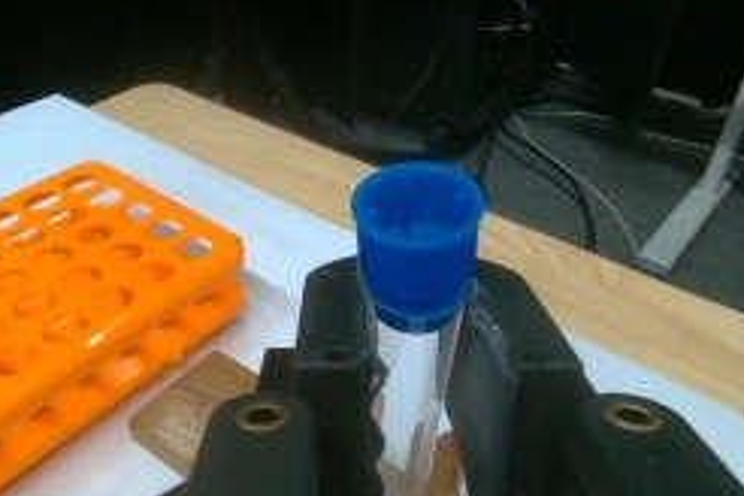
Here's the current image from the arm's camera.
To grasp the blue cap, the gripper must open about 1.2 centimetres.
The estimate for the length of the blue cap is 1.9 centimetres.
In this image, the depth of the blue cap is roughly 7.2 centimetres.
